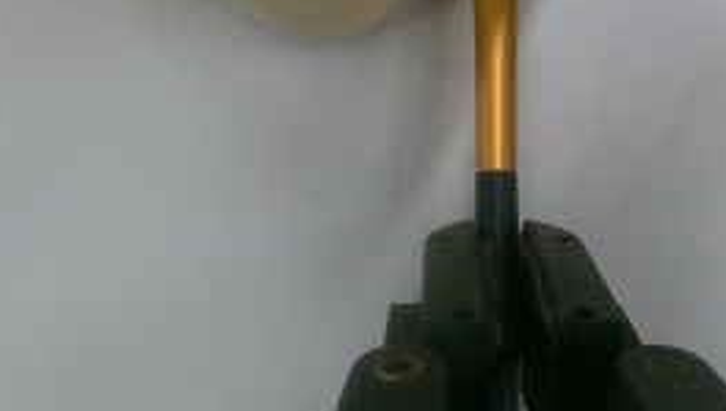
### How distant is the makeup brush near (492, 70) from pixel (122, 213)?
around 0.08 m

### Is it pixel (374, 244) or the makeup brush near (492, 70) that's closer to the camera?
the makeup brush near (492, 70)

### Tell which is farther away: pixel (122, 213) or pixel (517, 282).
pixel (122, 213)

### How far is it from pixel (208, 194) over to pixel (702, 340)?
around 0.11 m

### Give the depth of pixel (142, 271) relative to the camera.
around 0.13 m

